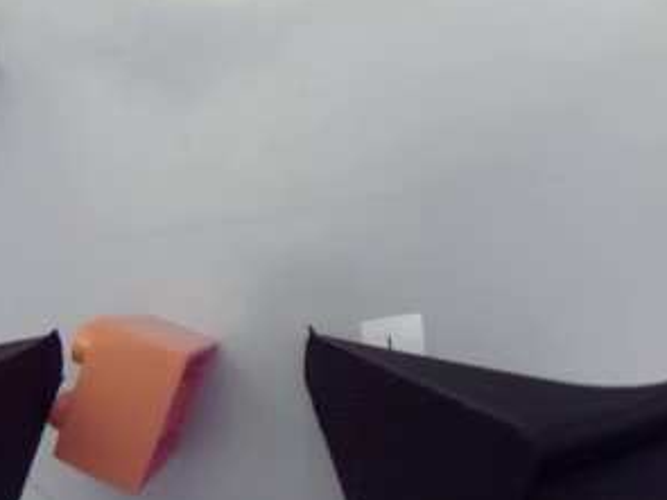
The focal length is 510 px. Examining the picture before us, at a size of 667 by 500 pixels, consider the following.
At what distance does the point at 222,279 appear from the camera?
121mm

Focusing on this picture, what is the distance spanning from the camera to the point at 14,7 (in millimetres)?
124

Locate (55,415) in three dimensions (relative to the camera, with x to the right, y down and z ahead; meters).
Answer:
(-0.052, 0.034, 0.085)

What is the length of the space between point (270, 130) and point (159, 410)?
0.072 m

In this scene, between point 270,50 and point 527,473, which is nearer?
point 527,473

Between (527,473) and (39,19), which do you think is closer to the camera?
(527,473)

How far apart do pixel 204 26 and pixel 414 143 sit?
0.064m

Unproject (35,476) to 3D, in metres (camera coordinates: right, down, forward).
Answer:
(-0.076, 0.064, 0.112)

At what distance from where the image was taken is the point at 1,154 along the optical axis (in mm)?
119

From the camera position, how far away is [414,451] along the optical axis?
6.9cm

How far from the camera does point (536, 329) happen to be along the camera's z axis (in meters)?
0.124

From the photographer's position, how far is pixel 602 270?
12.7 centimetres

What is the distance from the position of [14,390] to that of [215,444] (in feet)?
0.184

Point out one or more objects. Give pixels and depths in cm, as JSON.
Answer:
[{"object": "orange brick", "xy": [136, 399], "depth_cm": 8.7}]

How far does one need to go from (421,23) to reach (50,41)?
0.107 m

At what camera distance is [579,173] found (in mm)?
129

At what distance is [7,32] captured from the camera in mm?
123

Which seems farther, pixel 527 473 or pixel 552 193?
pixel 552 193
